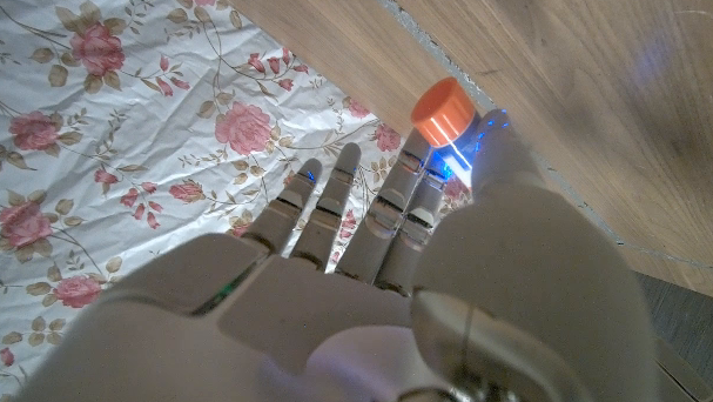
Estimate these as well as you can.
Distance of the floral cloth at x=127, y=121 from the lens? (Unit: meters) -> 0.393
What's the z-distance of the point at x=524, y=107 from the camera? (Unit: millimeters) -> 267
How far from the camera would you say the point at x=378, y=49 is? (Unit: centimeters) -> 30.8
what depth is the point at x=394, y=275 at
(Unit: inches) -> 4.4
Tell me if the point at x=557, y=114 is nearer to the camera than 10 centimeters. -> no
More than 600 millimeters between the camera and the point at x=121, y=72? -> no
